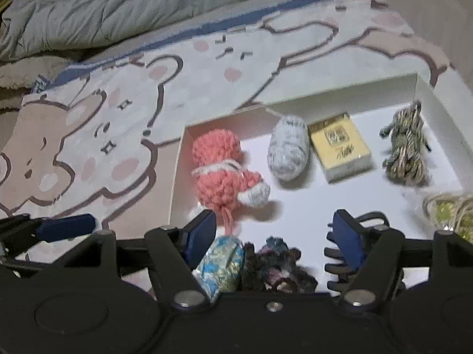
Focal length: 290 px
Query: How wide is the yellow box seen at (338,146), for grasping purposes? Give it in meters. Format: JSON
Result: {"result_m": 0.056}
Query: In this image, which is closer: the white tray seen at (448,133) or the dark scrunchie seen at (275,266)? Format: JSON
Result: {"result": "dark scrunchie"}
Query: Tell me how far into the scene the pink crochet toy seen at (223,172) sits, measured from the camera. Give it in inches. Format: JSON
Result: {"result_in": 11.9}
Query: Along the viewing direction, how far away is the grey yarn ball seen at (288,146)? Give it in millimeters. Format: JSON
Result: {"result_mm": 317}
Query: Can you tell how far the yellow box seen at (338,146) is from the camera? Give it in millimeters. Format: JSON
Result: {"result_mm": 319}
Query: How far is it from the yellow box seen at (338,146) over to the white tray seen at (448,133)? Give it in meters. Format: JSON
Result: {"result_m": 0.132}
